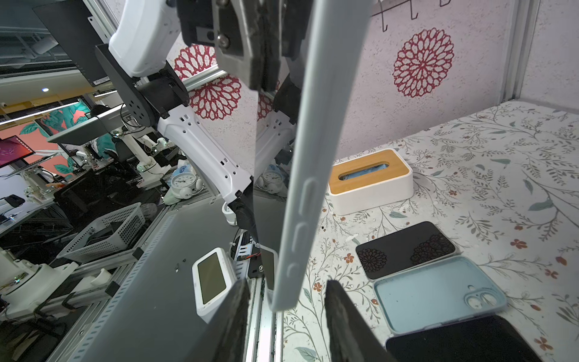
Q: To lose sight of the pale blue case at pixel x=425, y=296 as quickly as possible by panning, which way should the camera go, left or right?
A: left
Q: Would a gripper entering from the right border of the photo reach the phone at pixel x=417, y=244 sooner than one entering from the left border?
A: yes
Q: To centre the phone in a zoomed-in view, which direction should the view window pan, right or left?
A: right
